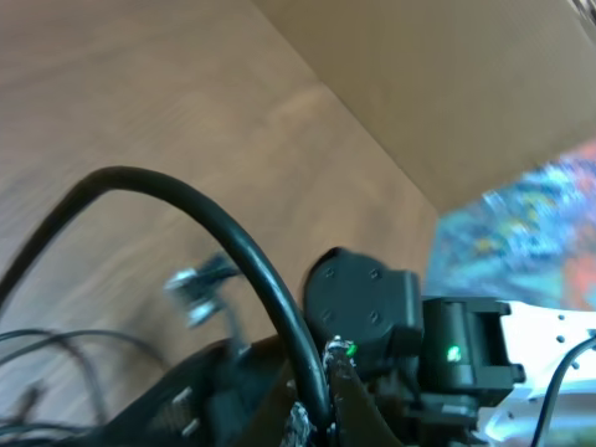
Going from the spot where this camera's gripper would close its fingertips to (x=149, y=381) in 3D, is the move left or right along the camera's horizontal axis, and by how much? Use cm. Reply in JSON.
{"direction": "left", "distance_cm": 15.1}

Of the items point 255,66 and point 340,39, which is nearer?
point 255,66

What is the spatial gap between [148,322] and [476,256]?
0.84 meters

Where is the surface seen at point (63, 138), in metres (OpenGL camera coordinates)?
(-0.259, 0.094, -0.461)

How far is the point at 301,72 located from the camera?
32.74 inches

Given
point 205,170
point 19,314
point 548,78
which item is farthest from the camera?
point 548,78

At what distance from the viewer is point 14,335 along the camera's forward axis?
0.36 m

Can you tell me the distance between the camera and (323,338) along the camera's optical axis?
0.704 ft

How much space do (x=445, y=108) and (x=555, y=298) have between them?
0.58m

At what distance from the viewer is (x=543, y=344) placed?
268 mm

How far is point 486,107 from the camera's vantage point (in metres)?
0.78

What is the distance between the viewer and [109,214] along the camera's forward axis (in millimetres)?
456

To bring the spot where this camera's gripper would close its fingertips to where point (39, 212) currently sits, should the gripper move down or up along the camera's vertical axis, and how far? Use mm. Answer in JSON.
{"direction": "up", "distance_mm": 44}

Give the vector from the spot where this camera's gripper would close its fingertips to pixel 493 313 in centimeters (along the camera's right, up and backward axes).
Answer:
(13.6, -3.1, -18.7)

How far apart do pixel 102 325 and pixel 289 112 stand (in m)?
0.49

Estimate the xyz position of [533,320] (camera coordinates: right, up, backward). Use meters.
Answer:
(0.170, -0.071, -0.280)

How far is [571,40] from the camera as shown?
657mm

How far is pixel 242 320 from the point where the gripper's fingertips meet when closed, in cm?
41.8

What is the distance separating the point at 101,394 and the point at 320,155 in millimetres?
517

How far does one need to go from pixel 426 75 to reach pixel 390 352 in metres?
0.69

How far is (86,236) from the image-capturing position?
42.9cm

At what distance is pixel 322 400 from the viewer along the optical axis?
7.5cm

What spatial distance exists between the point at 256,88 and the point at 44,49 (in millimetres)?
319

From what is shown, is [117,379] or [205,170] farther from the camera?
[205,170]

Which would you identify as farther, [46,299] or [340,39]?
[340,39]

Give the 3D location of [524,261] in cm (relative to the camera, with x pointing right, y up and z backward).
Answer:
(56.1, -9.4, -96.1)

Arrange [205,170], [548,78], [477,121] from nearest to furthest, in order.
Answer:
[205,170] → [548,78] → [477,121]
